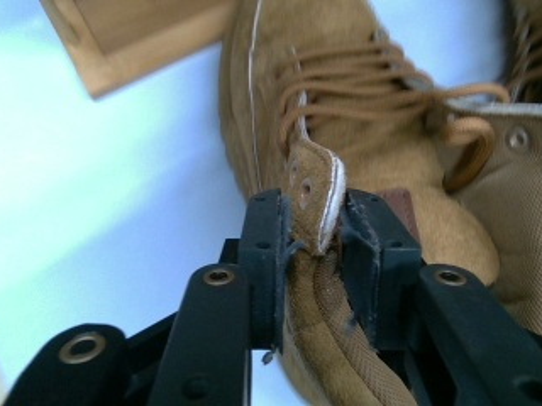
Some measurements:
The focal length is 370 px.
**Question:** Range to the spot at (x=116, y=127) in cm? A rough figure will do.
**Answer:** approximately 25cm

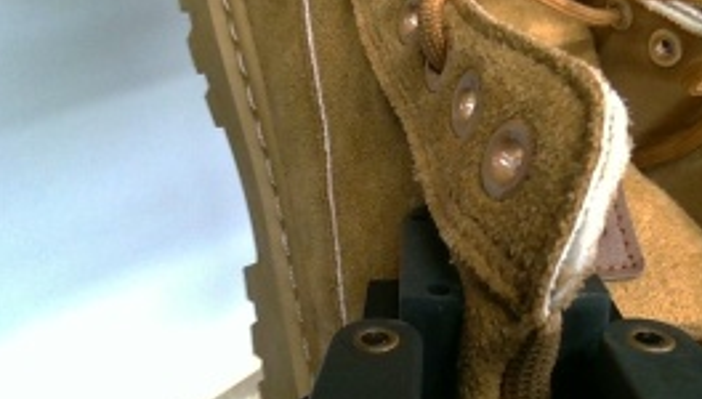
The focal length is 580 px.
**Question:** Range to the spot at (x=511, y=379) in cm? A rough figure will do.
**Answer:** approximately 8cm

